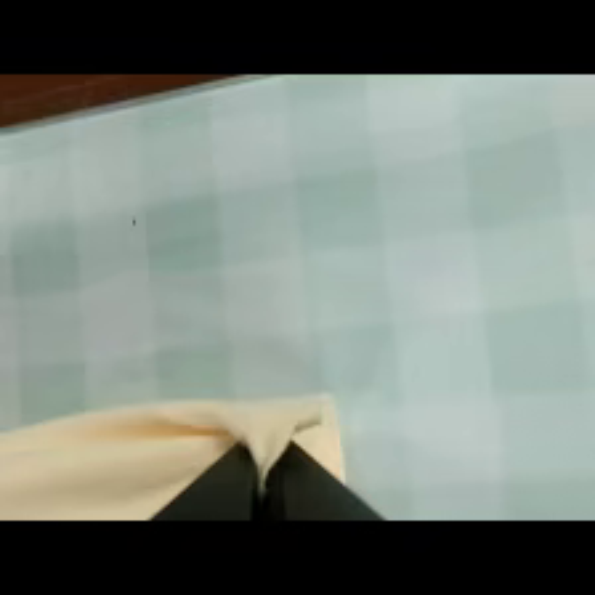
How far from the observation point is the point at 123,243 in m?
0.32

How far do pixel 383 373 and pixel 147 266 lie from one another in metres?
0.13

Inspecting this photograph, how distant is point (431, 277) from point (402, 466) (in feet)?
0.29

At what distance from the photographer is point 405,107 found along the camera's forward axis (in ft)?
0.97

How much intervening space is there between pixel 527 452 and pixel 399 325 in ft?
0.26

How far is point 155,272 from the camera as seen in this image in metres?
0.32

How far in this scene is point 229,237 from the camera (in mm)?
312

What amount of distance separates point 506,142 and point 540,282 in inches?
2.68

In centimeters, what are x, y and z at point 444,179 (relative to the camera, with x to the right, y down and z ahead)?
(8.8, -7.2, 28.9)

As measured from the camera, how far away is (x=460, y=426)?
0.27 metres

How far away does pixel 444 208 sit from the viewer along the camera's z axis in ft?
0.94

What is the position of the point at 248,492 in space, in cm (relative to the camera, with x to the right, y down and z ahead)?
(-0.2, 4.0, 15.1)

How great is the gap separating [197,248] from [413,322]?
0.12 meters

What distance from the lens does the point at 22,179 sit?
1.114ft

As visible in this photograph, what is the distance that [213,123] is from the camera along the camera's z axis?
0.32m

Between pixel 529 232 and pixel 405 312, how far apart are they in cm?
6.6

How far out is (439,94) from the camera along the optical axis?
293 millimetres

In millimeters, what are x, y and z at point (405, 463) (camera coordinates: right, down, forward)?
(67, 61, 278)
